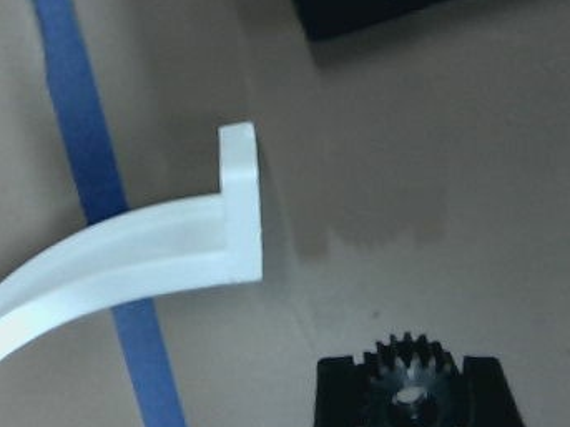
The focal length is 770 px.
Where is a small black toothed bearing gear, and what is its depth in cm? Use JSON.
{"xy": [412, 409], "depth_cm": 14.7}
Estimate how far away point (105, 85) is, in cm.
16.6
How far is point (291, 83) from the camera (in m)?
0.170
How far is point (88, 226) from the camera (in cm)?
17.4
